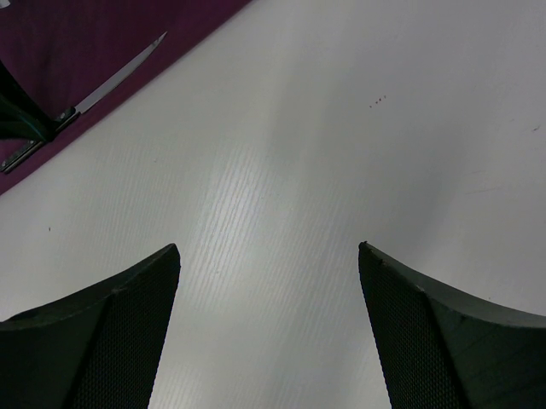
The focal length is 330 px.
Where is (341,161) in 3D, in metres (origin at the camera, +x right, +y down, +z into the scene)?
(0.054, -0.034, 0.259)

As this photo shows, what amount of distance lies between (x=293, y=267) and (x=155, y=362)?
0.16m

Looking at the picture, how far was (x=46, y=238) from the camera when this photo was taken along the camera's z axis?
1.144 feet

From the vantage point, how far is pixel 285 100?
27.0 cm

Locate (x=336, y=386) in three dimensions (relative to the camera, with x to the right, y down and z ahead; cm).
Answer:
(5.3, 14.6, 26.7)

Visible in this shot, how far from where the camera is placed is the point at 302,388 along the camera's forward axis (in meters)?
0.28

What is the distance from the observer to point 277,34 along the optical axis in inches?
10.61

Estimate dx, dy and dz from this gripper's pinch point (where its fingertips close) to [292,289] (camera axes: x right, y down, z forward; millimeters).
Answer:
(19, 48, 126)

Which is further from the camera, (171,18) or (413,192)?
(171,18)

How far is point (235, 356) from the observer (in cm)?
29.2

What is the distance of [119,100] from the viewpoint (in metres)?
0.32

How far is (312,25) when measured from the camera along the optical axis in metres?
0.26

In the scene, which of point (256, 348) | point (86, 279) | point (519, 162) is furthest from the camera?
point (86, 279)

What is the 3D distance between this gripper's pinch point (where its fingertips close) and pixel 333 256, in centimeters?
12.7

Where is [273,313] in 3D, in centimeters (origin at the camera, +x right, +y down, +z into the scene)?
(0.2, 9.0, 28.0)

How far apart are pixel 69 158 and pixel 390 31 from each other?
0.32 meters

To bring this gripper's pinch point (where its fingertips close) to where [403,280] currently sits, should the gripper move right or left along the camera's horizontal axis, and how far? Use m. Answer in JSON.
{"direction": "right", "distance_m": 0.042}

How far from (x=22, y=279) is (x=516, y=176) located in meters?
0.47

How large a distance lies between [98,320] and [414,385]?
0.09m

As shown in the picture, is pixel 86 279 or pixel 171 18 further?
pixel 86 279

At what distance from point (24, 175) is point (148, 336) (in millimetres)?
336

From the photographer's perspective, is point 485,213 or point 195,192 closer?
point 485,213

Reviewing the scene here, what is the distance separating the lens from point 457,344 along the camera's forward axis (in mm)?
72

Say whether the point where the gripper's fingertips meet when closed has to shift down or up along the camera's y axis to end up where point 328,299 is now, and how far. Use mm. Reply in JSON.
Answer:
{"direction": "down", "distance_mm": 55}

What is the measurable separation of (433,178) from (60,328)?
241 millimetres

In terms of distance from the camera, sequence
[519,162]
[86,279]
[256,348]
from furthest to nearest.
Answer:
[86,279]
[256,348]
[519,162]

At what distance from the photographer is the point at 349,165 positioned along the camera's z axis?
258 millimetres
